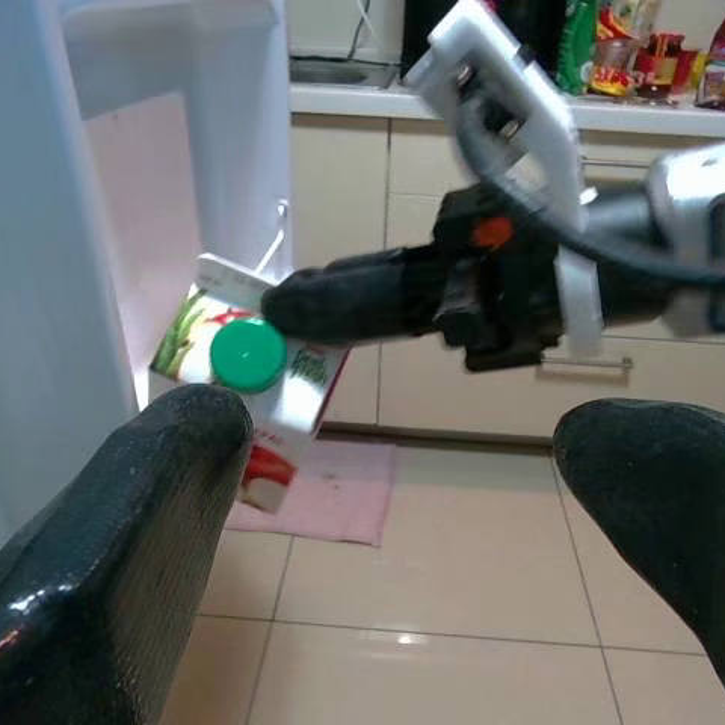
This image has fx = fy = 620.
Query: Depth estimate for the pink-lidded box, please.
[a] 35.5 centimetres [b] 21.7 centimetres
Result: [b] 21.7 centimetres
Query: Depth estimate for the green round cap, please.
[a] 14.1 centimetres [b] 21.8 centimetres
Result: [b] 21.8 centimetres
Query: For my lab report, what is the width of the green round cap?
[a] 1.5 centimetres [b] 4.6 centimetres [c] 0.9 centimetres [d] 2.6 centimetres
Result: [d] 2.6 centimetres
